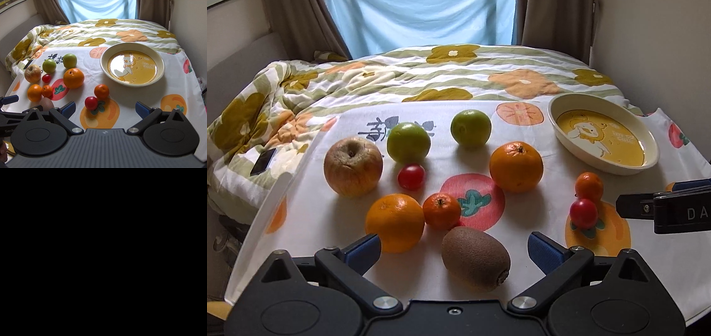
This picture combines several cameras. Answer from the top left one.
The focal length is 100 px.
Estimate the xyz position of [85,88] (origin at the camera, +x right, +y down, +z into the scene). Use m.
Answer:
(-0.054, 0.025, 0.266)

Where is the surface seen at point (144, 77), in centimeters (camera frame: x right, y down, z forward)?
(11.3, -0.6, 26.0)

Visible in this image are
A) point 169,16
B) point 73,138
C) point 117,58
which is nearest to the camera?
point 73,138

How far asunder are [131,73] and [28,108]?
0.352 meters

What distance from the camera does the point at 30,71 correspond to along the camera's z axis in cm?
27.2

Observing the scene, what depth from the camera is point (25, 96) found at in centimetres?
26.9

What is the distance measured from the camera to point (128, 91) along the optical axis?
0.799 ft

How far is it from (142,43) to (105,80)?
0.603 meters

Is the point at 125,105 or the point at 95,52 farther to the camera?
the point at 95,52

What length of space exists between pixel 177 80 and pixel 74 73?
31.1cm

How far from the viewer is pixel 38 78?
296 millimetres

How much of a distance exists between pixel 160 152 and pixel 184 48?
117.2 centimetres

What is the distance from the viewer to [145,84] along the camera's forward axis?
0.706ft

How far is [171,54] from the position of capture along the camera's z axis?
0.324 m

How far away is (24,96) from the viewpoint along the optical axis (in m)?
0.270

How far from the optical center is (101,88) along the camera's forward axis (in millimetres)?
226

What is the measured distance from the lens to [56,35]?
1007 millimetres

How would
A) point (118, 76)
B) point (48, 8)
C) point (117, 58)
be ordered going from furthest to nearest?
point (48, 8) > point (117, 58) > point (118, 76)

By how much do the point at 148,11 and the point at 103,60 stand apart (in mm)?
1315

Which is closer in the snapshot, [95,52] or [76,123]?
[76,123]

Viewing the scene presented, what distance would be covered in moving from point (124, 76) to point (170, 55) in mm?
238

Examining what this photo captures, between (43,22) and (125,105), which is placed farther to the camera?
(43,22)

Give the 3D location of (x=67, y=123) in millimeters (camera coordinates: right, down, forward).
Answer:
(-28, 33, 64)
